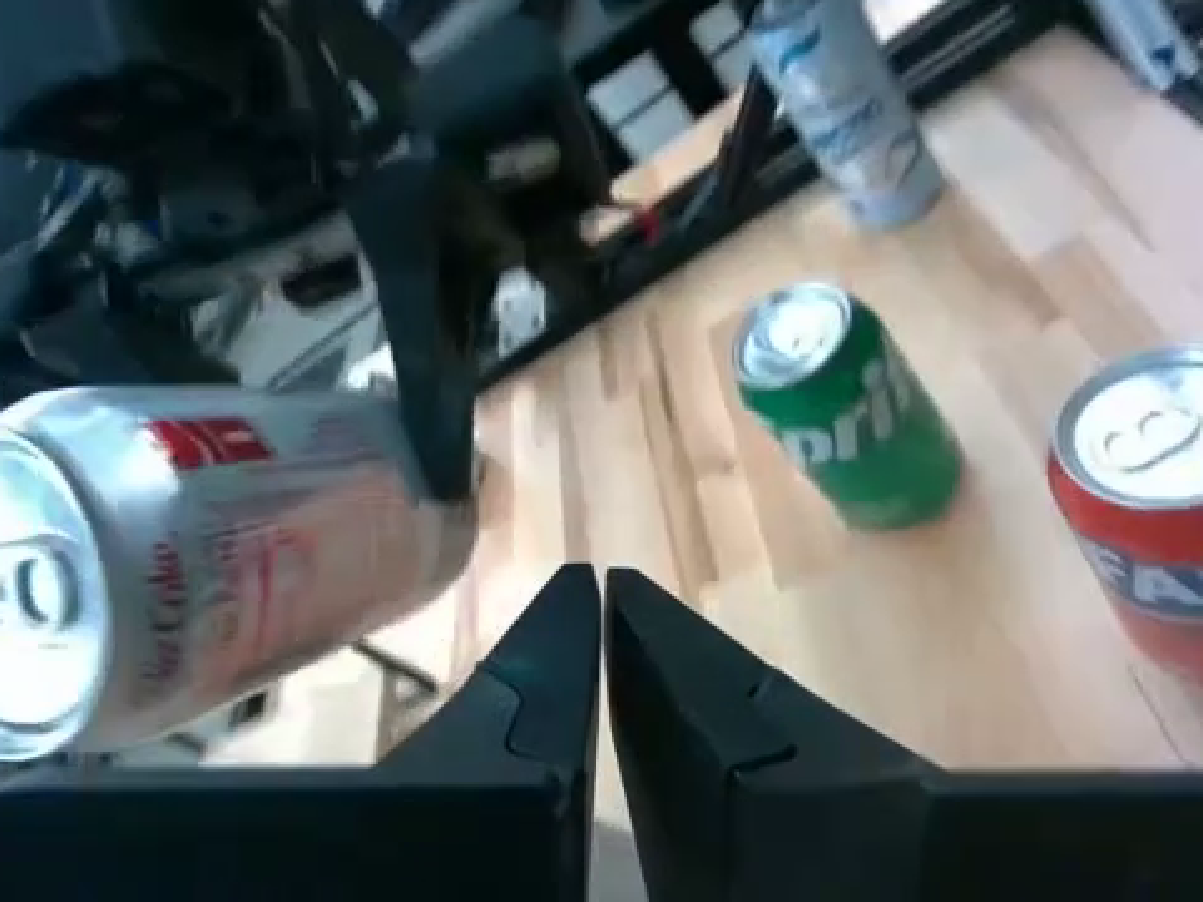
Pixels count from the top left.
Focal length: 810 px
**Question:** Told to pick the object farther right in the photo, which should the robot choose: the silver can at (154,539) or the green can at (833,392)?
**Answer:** the green can

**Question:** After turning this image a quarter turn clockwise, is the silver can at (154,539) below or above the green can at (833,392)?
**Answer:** above

